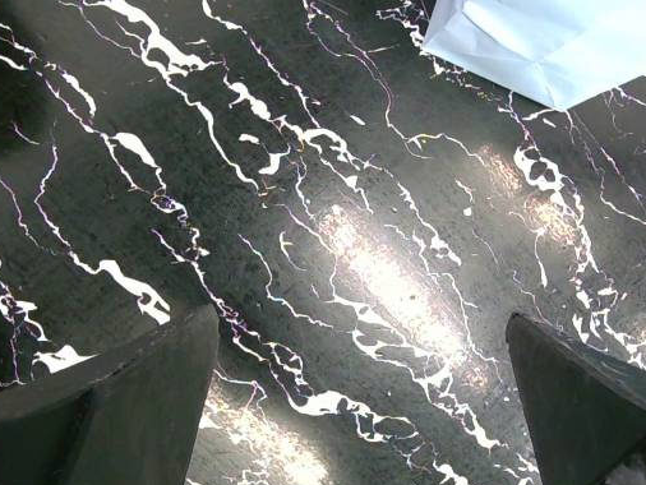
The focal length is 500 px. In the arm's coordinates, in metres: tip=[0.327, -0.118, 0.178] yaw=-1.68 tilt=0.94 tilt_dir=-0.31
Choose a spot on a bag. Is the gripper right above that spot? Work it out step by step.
Bag: at (558, 24)
Spot straight below the gripper: (300, 302)
Error right in the image ≈ 0.127 m
Error up in the image ≈ 0.153 m
Image right, in the arm's axes = (cos(yaw), sin(yaw)) = (cos(-1.68), sin(-1.68)) = (-0.109, -0.994)
Image up, in the arm's axes = (-sin(yaw), cos(yaw)) = (0.994, -0.109)
Move = error right * image right + error up * image up = 0.127 * (-0.109, -0.994) + 0.153 * (0.994, -0.109) = (0.138, -0.143) m
Target = tip + move = (0.327, -0.118) + (0.138, -0.143) = (0.465, -0.261) m
Length of the move = sqrt(0.138^2 + (-0.143)^2) = 0.199 m
Lined up (within 0.02 m)? 0.199 >= 0.02, so no
